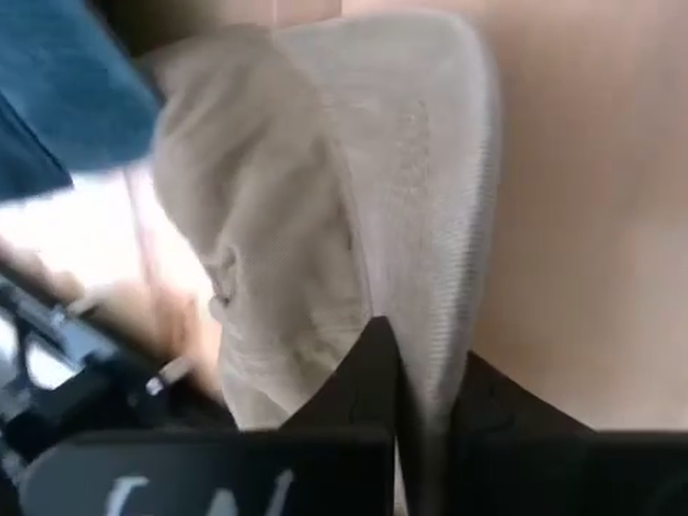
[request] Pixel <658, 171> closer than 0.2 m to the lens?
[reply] yes
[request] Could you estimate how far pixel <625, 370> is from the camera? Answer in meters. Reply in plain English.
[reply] Looking through the camera, pixel <625, 370> is about 0.142 m away.
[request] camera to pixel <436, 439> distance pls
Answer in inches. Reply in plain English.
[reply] Pixel <436, 439> appears at a camera distance of 3.0 in.
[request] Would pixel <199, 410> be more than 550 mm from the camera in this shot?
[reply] no
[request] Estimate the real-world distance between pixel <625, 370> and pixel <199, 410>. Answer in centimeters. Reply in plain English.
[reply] A string stretched from pixel <625, 370> to pixel <199, 410> would measure 24.0 cm.
